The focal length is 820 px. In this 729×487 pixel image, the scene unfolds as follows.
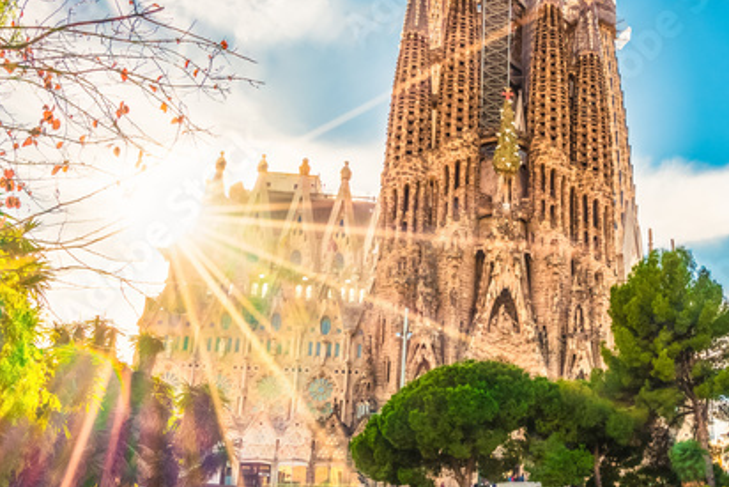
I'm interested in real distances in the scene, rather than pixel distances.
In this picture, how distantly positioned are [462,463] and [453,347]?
23185 millimetres

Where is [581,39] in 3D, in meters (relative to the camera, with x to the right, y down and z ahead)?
(17.29, -16.07, 63.47)

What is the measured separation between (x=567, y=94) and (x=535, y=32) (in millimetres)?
5143

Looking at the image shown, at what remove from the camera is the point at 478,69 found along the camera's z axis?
2375 inches

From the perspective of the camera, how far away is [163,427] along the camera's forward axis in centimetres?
2137

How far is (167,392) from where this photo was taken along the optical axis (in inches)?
883

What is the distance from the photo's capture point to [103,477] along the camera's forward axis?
2033 centimetres

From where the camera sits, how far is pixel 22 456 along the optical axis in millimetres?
16260

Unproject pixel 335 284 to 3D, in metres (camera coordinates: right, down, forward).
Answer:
(-1.97, 3.75, 75.74)

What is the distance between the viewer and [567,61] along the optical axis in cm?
6226

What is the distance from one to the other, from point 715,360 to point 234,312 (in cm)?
5959

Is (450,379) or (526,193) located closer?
(450,379)

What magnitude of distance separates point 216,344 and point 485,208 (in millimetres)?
31661

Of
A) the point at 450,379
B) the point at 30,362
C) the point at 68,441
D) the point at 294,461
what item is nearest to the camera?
the point at 30,362

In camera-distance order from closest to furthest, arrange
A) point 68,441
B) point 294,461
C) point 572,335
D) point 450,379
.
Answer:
1. point 68,441
2. point 450,379
3. point 572,335
4. point 294,461

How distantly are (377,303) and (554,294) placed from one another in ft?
38.7

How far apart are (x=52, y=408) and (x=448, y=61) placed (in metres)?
46.5

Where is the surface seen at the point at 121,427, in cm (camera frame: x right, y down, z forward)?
(-524, 422, 2004)

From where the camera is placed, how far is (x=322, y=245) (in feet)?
264

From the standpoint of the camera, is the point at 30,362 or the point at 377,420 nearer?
the point at 30,362

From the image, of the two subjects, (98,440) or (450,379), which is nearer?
(98,440)

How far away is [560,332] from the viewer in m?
52.6

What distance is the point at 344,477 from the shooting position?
204 feet
